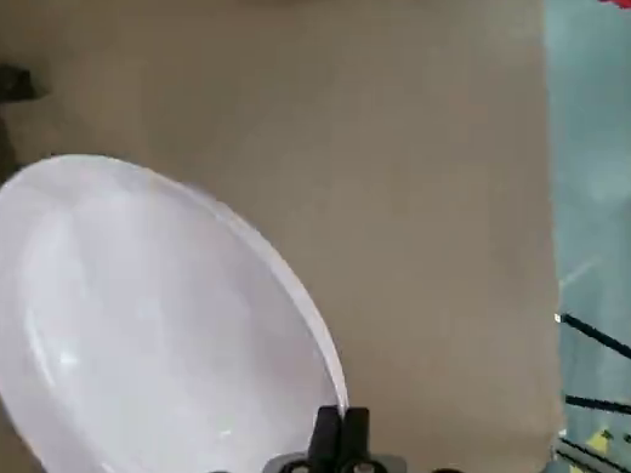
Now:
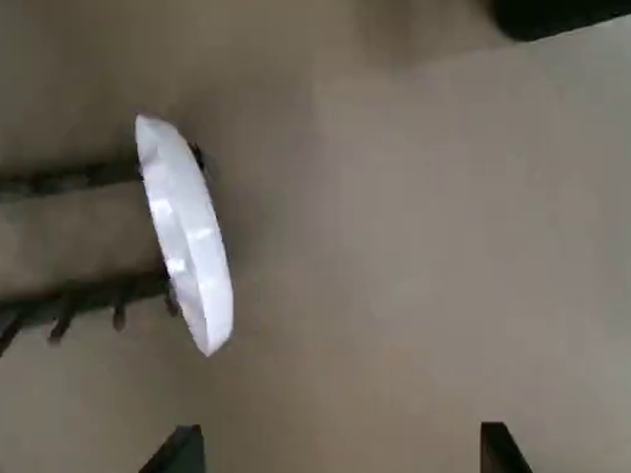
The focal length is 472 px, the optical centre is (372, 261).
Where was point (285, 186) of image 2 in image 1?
[151, 134]
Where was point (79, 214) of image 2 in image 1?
out of view
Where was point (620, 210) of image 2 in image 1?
[508, 170]
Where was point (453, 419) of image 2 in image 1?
[361, 392]
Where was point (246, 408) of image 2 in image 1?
hidden
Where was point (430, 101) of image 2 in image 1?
[315, 45]
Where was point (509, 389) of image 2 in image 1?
[415, 356]
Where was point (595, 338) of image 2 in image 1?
[493, 299]
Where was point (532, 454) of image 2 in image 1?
[441, 419]
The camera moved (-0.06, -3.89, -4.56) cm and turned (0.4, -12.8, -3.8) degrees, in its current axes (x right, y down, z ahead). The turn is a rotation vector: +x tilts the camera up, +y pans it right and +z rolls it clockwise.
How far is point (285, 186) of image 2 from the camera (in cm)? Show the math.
In image 1: (151, 134)
Lens distortion: small
With the camera's turn undone = (151, 134) rotated by (-0.4, 12.8, 3.8) degrees = (277, 136)
Shift in y = 136 − 186 = -50 px
Pixels from centre = 136 − 261 = -125 px
Depth = (focal length × move down − pixels from centre × move ahead) / shift = (472 × (-3.89) − (-125) × (-4.56)) / (-50) = (-1836.08 − 570) / (-50) = -2406.08 / (-50) = 48.1 cm
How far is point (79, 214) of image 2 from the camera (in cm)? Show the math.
In image 1: out of view, so can't triangulate
Depth by eye ≈ 41.1 cm
